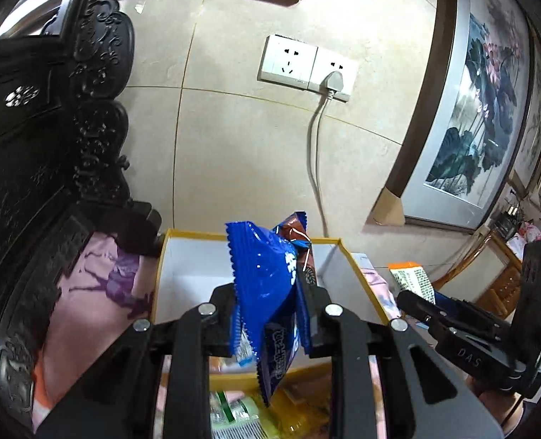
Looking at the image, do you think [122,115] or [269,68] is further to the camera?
[269,68]

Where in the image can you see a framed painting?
[474, 122]

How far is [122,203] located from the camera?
33.0 cm

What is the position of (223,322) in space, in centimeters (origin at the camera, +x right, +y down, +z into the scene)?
(-1.8, 3.9, 7.4)

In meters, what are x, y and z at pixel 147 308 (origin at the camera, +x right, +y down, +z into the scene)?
(-0.213, 0.157, 0.312)

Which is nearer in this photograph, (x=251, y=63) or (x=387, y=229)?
(x=251, y=63)

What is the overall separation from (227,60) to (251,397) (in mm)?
525

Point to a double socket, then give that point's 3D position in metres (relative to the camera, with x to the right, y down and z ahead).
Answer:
(308, 67), at (0.066, -0.260, 0.306)

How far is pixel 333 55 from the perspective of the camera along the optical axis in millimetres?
294

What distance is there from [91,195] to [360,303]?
0.53m

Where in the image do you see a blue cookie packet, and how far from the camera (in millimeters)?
(265, 271), 93 millimeters

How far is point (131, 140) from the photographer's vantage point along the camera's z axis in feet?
1.12

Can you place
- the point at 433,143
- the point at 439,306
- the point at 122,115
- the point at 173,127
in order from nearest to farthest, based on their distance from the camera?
the point at 439,306
the point at 122,115
the point at 173,127
the point at 433,143

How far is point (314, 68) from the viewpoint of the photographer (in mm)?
307

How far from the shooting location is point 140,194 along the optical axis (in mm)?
412

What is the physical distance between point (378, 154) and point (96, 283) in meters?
0.64

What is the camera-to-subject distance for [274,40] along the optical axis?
273mm

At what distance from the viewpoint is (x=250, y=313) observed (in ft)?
0.29

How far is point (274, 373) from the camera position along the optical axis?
0.09 meters

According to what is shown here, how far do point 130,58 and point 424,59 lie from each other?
1.864ft
